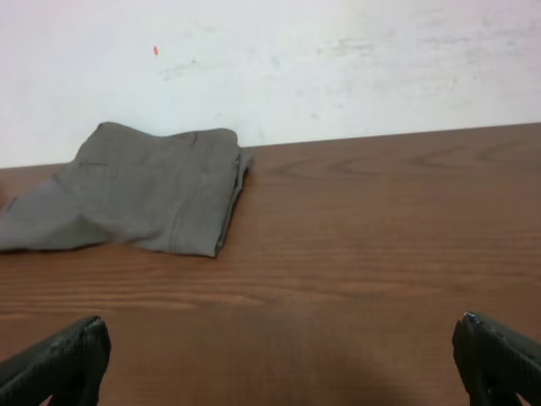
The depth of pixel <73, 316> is 0.340 m.
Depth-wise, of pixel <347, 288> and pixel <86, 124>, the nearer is pixel <347, 288>.
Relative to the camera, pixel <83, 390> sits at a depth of 0.086 m.
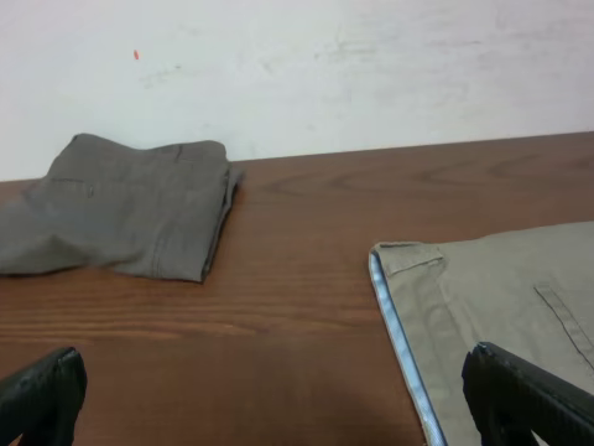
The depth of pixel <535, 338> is 0.281 m.
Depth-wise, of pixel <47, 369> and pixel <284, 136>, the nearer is pixel <47, 369>.
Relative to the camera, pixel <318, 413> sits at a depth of 0.262 m.
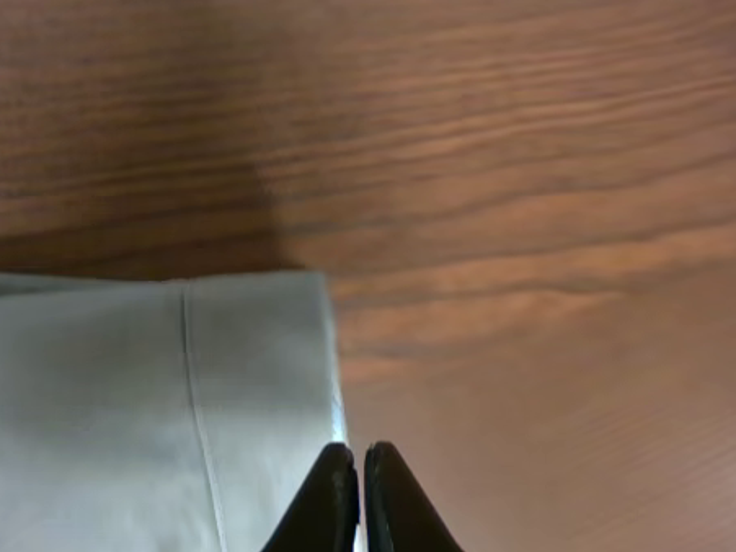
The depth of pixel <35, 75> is 0.175 m.
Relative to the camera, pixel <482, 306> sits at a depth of 0.220 m.
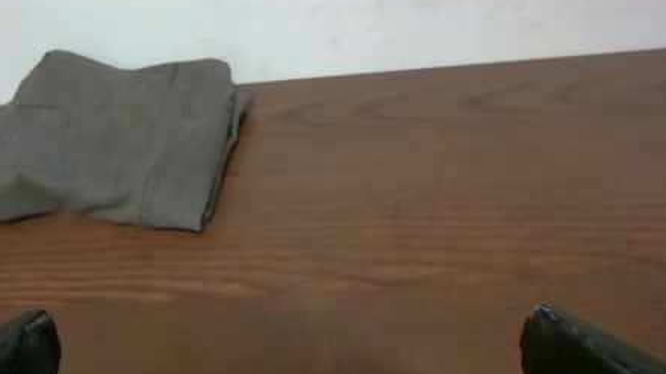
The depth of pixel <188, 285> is 0.335 m.
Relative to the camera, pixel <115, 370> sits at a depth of 0.283 m.
